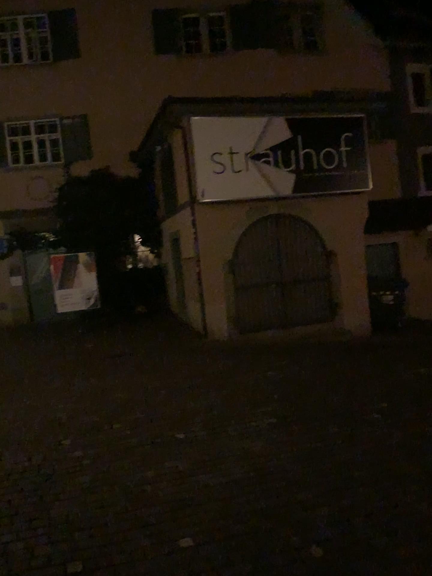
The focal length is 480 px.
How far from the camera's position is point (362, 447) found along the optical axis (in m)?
4.00

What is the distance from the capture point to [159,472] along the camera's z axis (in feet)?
11.9

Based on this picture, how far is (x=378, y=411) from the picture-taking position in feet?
16.1

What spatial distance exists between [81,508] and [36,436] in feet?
5.01

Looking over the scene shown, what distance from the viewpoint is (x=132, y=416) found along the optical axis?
4938 millimetres

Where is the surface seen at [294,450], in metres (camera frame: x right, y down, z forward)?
(0.66, 1.40, 3.98)

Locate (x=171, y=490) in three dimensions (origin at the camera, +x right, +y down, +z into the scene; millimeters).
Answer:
(-306, 1453, 3324)

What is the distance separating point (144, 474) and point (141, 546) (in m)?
0.92

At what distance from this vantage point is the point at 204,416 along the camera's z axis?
4895 millimetres

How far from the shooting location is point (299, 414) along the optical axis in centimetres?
489

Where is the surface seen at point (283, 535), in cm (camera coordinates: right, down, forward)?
(39, 145, 274)

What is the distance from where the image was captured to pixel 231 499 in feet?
10.4

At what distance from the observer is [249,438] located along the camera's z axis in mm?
4258

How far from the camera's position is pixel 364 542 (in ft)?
8.68
